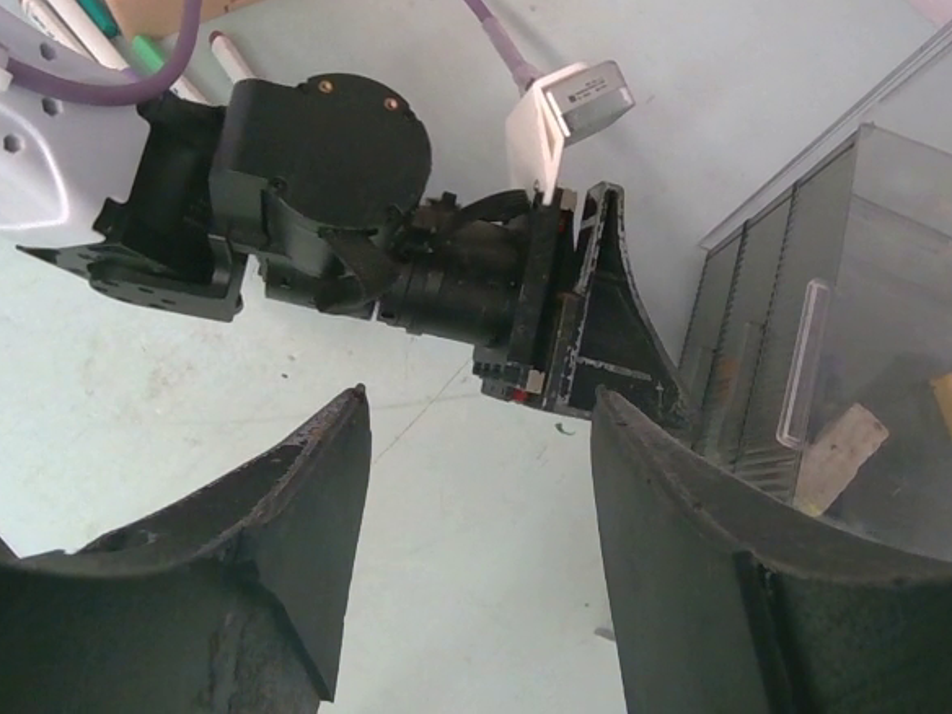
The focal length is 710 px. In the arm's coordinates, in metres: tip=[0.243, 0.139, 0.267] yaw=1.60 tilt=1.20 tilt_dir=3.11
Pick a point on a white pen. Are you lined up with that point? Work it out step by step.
White pen: pixel (224, 49)
Spot straight below the gripper: (414, 490)
Gap right in the picture: about -0.127 m
Gap up in the picture: about 0.265 m
Picture right, in the arm's axes = (cos(yaw), sin(yaw)) = (cos(1.60), sin(1.60)) = (-0.029, 1.000)
Picture up, in the arm's axes = (-sin(yaw), cos(yaw)) = (-1.000, -0.029)
Move = gap right * picture right + gap up * picture up = -0.127 * (-0.029, 1.000) + 0.265 * (-1.000, -0.029) = (-0.261, -0.135) m
Target = tip + move = (0.243, 0.139) + (-0.261, -0.135) = (-0.018, 0.004) m
Distance to move = sqrt((-0.261)^2 + (-0.135)^2) = 0.294 m
Lined up (within 0.02 m)? 0.294 >= 0.02, so no
